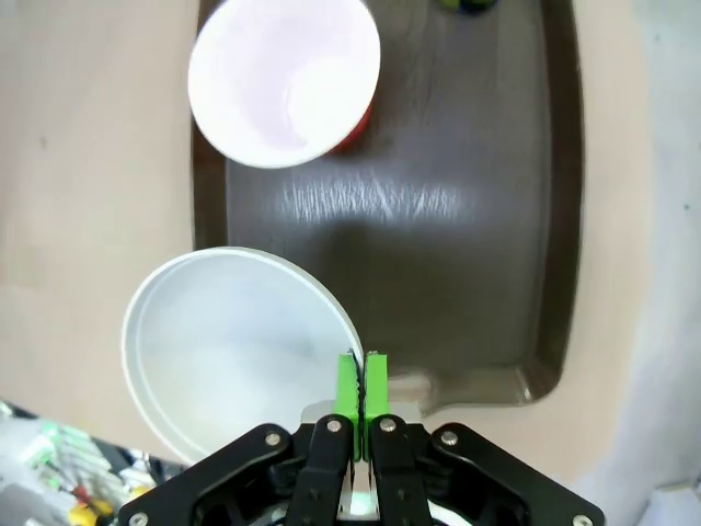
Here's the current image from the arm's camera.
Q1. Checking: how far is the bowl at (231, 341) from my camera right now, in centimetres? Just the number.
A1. 17.4

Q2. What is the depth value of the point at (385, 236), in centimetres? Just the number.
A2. 29.2

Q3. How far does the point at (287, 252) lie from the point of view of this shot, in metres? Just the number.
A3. 0.307

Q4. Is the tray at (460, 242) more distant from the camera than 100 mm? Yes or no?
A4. Yes

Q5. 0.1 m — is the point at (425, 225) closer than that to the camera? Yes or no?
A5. No

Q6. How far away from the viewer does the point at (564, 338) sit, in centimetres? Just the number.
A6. 26.2

